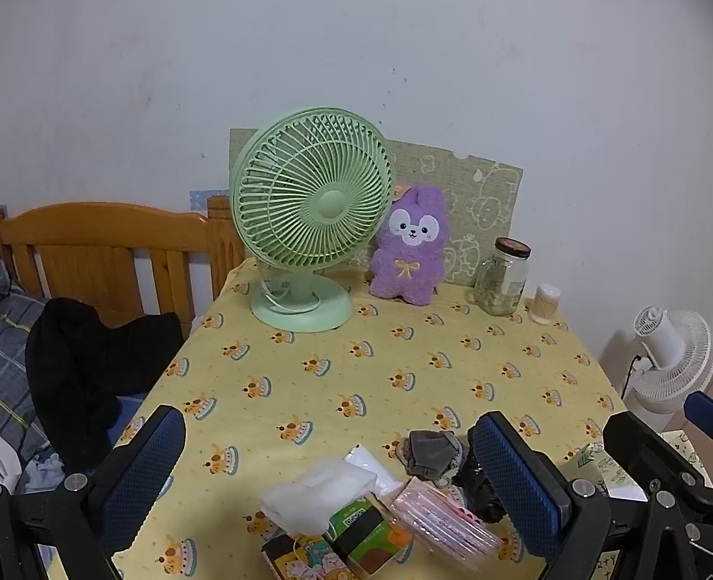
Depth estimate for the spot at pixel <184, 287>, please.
740 millimeters
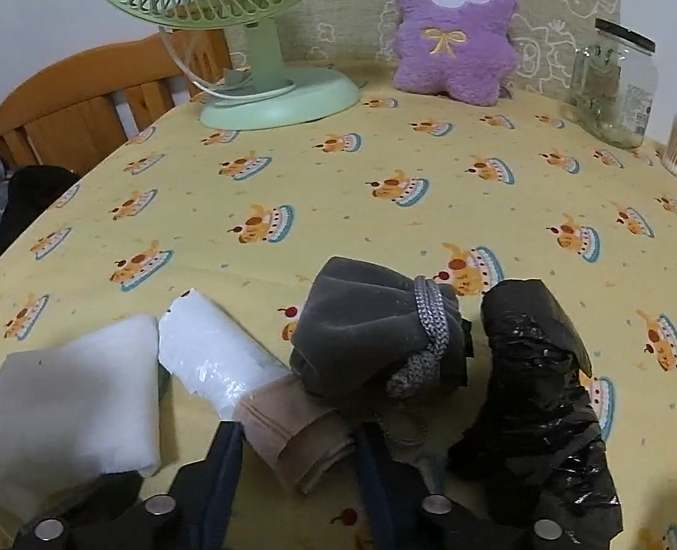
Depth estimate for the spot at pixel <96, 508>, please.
83 millimeters
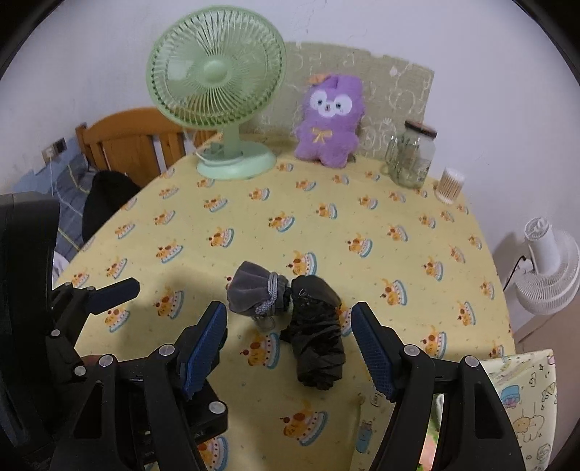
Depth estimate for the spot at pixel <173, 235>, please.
292 millimeters
